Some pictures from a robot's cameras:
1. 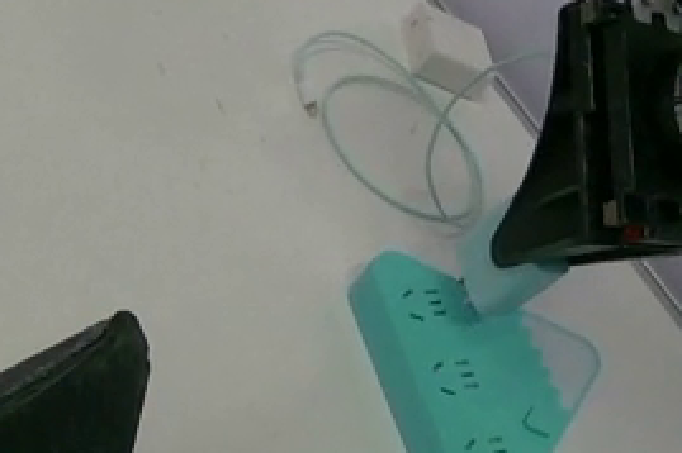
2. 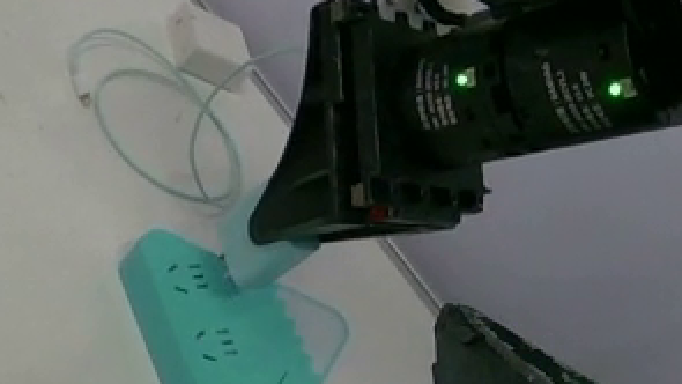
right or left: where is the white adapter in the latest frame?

left

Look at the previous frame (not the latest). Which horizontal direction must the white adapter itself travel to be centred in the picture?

left

